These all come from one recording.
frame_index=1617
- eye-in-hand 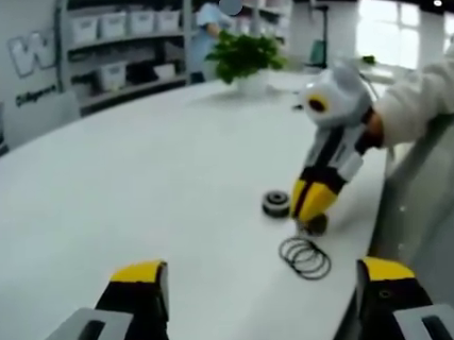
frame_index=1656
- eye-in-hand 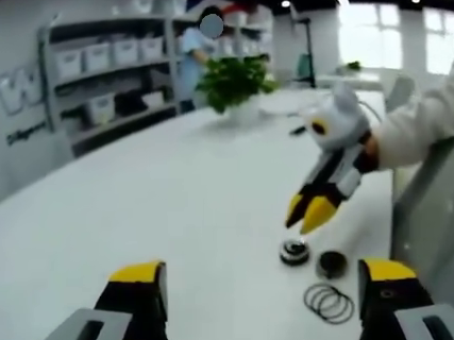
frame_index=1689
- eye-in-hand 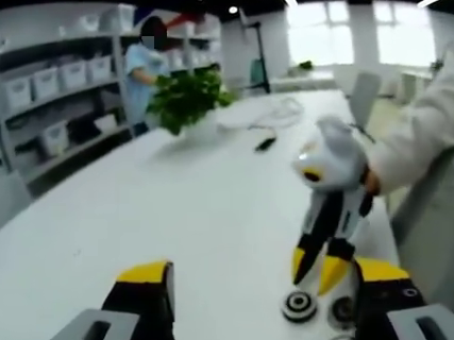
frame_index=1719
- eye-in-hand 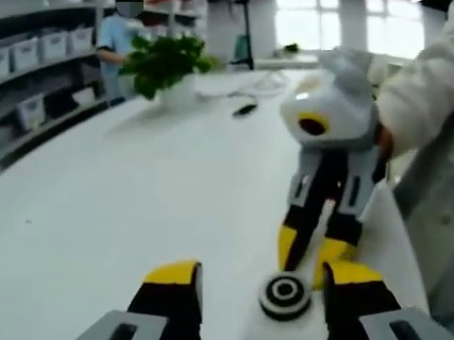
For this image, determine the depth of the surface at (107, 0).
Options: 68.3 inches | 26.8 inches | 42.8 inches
68.3 inches

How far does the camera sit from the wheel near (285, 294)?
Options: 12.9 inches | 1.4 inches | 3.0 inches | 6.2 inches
6.2 inches

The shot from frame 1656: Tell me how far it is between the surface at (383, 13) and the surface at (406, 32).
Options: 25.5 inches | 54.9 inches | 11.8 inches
25.5 inches

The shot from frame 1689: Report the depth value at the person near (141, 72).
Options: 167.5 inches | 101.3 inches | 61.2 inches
61.2 inches

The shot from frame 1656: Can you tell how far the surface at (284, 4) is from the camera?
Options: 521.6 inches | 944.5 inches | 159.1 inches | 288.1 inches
159.1 inches

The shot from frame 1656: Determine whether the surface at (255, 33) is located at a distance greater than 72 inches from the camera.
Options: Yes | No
Yes

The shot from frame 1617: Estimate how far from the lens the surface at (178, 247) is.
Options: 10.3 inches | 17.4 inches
10.3 inches

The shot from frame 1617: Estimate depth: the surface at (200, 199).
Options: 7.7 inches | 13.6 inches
13.6 inches

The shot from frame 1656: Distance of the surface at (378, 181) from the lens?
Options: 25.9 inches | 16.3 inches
16.3 inches

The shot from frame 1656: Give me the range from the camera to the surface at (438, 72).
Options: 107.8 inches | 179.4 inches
107.8 inches

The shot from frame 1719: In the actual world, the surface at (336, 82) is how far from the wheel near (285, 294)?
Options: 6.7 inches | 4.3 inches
6.7 inches

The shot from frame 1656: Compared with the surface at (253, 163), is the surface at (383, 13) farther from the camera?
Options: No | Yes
Yes

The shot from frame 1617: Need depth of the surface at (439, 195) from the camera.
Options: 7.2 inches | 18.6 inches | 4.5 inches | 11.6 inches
7.2 inches

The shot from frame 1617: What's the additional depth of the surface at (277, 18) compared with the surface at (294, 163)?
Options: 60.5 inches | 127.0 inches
127.0 inches

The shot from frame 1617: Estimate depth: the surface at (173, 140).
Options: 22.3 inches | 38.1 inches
22.3 inches

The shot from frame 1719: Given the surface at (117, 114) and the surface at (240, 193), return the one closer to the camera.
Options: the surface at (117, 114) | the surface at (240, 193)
the surface at (240, 193)

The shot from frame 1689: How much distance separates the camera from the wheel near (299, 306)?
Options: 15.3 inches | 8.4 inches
8.4 inches

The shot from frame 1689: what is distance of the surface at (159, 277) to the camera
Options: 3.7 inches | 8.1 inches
3.7 inches

